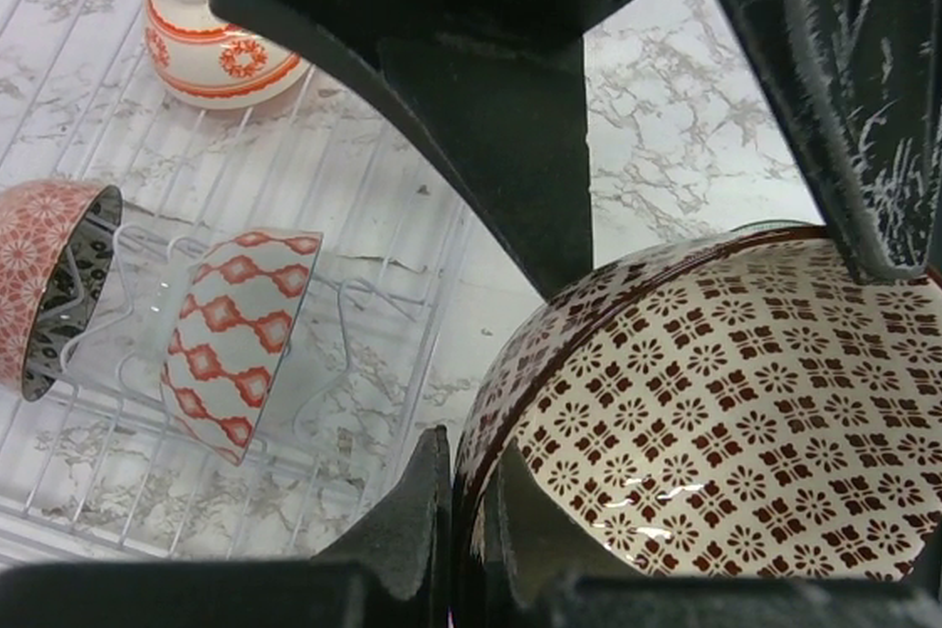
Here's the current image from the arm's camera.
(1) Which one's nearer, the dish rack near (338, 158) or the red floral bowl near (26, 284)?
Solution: The red floral bowl is closest.
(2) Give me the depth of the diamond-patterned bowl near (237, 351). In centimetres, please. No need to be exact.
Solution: Somewhere near 26cm.
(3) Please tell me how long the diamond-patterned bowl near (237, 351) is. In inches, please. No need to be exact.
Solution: It's about 4in long.
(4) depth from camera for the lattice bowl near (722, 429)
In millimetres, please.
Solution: 167mm from the camera.
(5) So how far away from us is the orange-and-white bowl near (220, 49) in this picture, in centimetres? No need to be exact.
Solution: Roughly 38cm from the viewpoint.
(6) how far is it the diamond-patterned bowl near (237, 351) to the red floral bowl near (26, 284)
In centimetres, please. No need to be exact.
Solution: Somewhere around 11cm.
